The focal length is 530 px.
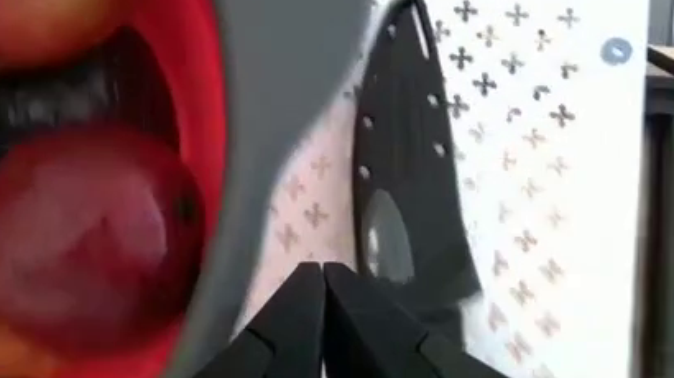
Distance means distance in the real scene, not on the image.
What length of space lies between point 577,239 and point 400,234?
55 mm

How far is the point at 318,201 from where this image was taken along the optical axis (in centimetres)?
17.7

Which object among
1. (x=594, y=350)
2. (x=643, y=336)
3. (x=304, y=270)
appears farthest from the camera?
(x=643, y=336)

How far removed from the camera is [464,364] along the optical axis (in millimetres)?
68

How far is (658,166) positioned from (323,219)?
222 millimetres

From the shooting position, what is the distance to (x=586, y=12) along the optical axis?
18.7 cm

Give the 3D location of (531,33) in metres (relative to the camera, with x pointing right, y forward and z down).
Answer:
(0.063, 0.186, -0.051)

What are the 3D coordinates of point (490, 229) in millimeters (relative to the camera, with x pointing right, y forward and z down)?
(47, 174, 13)

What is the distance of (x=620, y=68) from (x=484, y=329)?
9.4 centimetres

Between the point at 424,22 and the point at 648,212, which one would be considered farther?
the point at 648,212

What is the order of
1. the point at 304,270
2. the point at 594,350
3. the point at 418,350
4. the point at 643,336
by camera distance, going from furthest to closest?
the point at 643,336
the point at 594,350
the point at 304,270
the point at 418,350

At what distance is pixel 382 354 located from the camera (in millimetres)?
70

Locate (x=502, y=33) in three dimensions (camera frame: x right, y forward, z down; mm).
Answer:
(54, 186, -51)

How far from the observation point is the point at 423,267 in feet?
0.550

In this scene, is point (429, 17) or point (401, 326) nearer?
point (401, 326)

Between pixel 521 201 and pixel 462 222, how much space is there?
0.067 ft

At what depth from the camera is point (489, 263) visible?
6.77 inches

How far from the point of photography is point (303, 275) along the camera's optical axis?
98mm

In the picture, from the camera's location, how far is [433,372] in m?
0.065

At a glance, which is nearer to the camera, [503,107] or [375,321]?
[375,321]

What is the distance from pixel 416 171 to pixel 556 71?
0.057 meters

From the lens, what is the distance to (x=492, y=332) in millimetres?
167

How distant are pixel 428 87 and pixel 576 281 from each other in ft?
0.246
